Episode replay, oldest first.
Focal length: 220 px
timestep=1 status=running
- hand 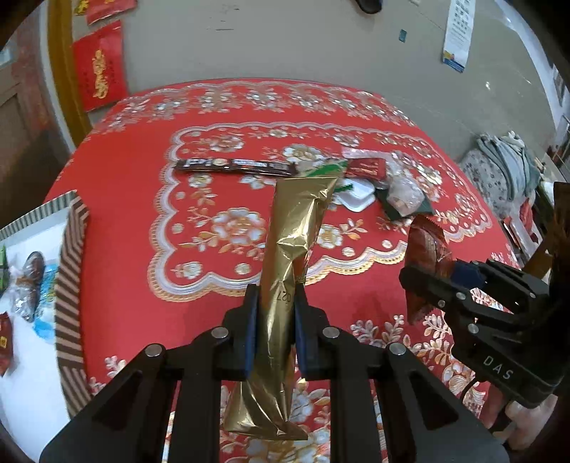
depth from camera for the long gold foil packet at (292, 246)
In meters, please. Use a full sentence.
The distance between the lens and the long gold foil packet at (292, 246) is 0.116 metres.
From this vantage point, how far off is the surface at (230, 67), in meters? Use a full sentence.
In camera coordinates, the surface at (230, 67) has a depth of 0.482 metres.
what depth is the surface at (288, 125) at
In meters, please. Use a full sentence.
From the lens, the surface at (288, 125) is about 0.345 metres away.
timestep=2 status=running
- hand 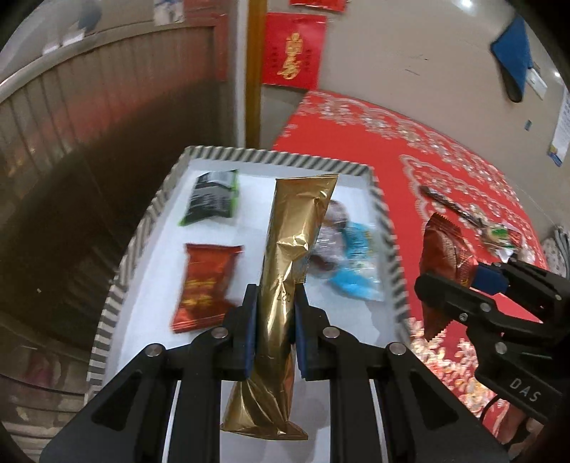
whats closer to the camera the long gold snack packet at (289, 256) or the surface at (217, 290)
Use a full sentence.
In the depth comparison of the long gold snack packet at (289, 256) and the surface at (217, 290), the closer one is the long gold snack packet at (289, 256).
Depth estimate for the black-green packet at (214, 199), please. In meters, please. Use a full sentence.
The camera is separated from the black-green packet at (214, 199) by 0.199 metres.
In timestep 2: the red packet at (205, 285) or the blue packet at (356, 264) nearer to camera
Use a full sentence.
Between the red packet at (205, 285) and the blue packet at (356, 264), the lens is nearest to the red packet.
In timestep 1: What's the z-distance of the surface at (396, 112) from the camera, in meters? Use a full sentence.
The estimated depth of the surface at (396, 112) from the camera is 0.514 metres.
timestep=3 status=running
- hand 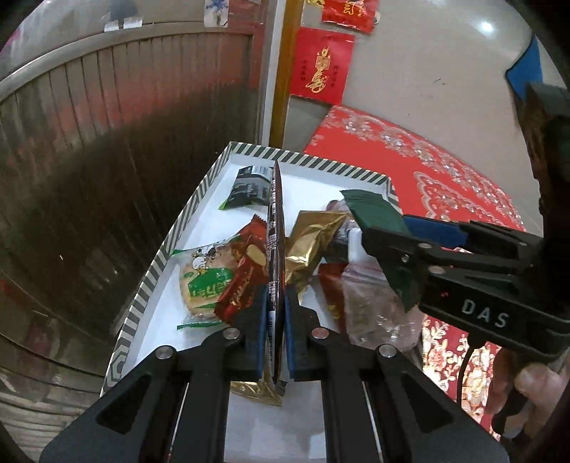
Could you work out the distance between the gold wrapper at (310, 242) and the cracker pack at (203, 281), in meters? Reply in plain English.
Straight-line distance, the gold wrapper at (310, 242) to the cracker pack at (203, 281): 0.087 metres.
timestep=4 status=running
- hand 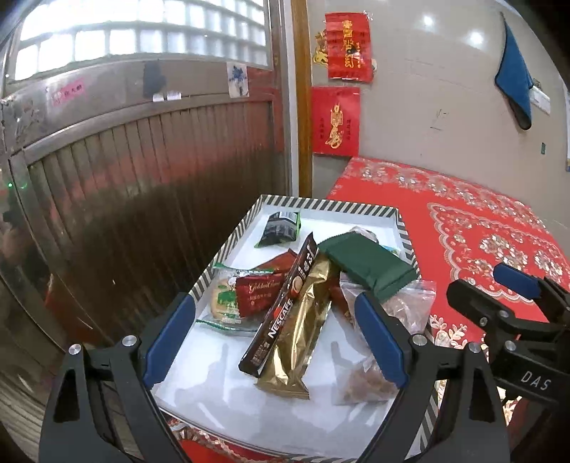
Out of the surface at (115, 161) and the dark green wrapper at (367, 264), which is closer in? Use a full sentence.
Between the dark green wrapper at (367, 264) and the surface at (115, 161), the nearer to the camera turns out to be the dark green wrapper at (367, 264).
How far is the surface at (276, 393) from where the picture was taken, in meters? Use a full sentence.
The photo places the surface at (276, 393) at a depth of 0.142 metres.
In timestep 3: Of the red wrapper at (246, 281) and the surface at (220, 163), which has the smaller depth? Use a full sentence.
Looking at the red wrapper at (246, 281) and the surface at (220, 163), the camera sits closer to the red wrapper at (246, 281).
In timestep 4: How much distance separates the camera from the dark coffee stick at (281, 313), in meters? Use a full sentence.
The distance from the camera to the dark coffee stick at (281, 313) comes out to 0.179 metres.
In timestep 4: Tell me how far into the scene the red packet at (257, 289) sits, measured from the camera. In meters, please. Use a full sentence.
From where the picture was taken, the red packet at (257, 289) is about 0.186 metres away.
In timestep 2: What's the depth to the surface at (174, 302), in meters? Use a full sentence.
The distance from the camera to the surface at (174, 302) comes out to 0.163 metres.
